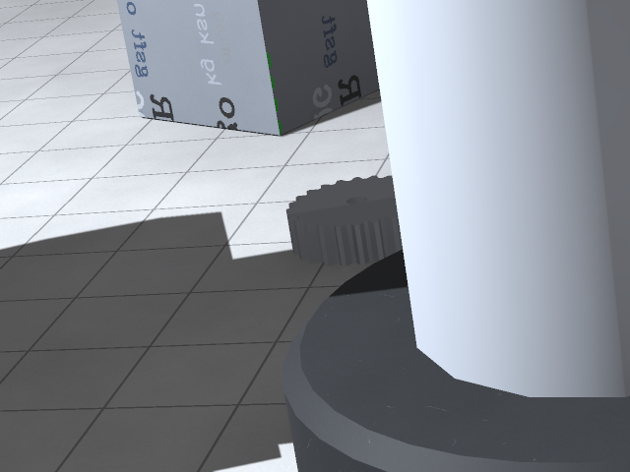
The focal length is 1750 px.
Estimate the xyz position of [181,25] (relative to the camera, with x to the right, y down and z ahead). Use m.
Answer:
(-0.046, -0.073, 0.602)

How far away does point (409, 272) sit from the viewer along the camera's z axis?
324 mm

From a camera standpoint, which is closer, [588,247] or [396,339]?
[588,247]

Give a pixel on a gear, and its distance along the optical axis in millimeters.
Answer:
[346, 222], 469 millimeters

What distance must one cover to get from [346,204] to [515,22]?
206 mm

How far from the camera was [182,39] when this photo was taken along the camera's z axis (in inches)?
23.80

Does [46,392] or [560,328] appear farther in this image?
[46,392]

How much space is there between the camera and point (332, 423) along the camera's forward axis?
31.1 centimetres

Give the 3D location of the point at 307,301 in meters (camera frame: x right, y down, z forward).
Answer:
(-0.002, 0.017, 0.452)

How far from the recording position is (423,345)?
328 mm

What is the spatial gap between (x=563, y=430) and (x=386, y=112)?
0.065 meters

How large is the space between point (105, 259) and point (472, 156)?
0.749 ft

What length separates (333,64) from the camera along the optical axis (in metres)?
0.603

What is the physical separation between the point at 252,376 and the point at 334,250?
68 mm

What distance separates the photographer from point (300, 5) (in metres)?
0.587

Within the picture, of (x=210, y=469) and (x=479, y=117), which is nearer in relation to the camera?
(x=479, y=117)

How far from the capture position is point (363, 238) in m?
0.468

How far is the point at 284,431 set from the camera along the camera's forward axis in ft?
1.263
